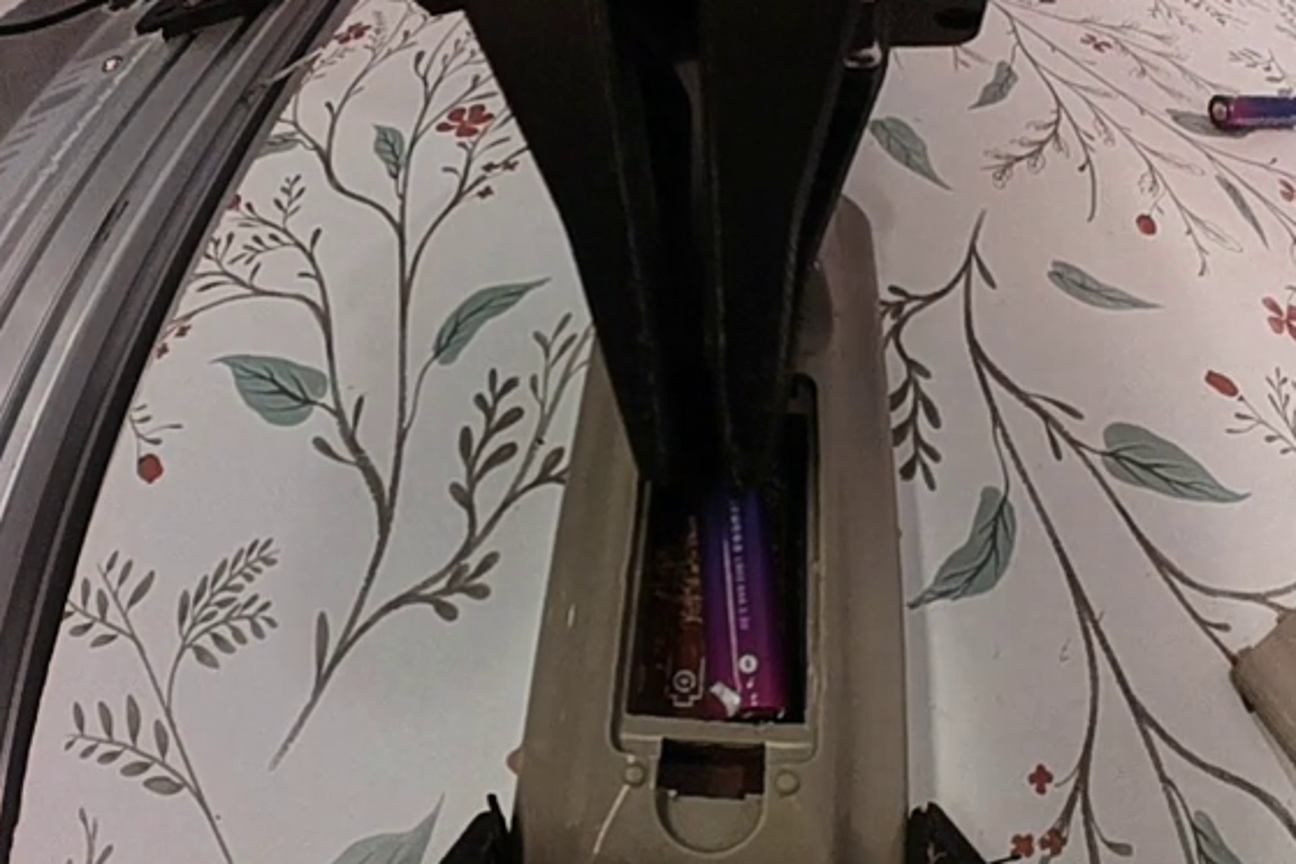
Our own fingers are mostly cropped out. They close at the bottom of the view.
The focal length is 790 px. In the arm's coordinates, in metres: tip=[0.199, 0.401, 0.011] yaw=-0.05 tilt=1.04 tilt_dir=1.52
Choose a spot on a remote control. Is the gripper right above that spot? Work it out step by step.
Remote control: at (719, 818)
Going straight down, the gripper lands at: (709, 845)
Error right in the image ≈ 0.001 m
Error up in the image ≈ 0.002 m
Image right, in the arm's axes = (cos(yaw), sin(yaw)) = (cos(-0.05), sin(-0.05)) = (0.999, -0.050)
Image up, in the arm's axes = (-sin(yaw), cos(yaw)) = (0.050, 0.999)
Move = error right · image right + error up · image up = 0.001 · (0.999, -0.050) + 0.002 · (0.050, 0.999) = (0.001, 0.002) m
Goal = tip + move = (0.199, 0.401) + (0.001, 0.002) = (0.200, 0.403) m
Distance to move = √(0.001² + 0.002²) = 0.002 m
Lined up (within 0.02 m)? 0.002 < 0.02, so yes
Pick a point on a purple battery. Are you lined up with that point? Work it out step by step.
Purple battery: at (743, 598)
Going straight down, the gripper lands at: (709, 845)
Error right in the image ≈ 0.005 m
Error up in the image ≈ 0.029 m
Image right, in the arm's axes = (cos(yaw), sin(yaw)) = (cos(-0.05), sin(-0.05)) = (0.999, -0.050)
Image up, in the arm's axes = (-sin(yaw), cos(yaw)) = (0.050, 0.999)
Move = error right · image right + error up · image up = 0.005 · (0.999, -0.050) + 0.029 · (0.050, 0.999) = (0.006, 0.029) m
Goal = tip + move = (0.199, 0.401) + (0.006, 0.029) = (0.205, 0.430) m
Distance to move = √(0.006² + 0.029²) = 0.030 m
Lined up (within 0.02 m)? 0.030 ≥ 0.02, so no
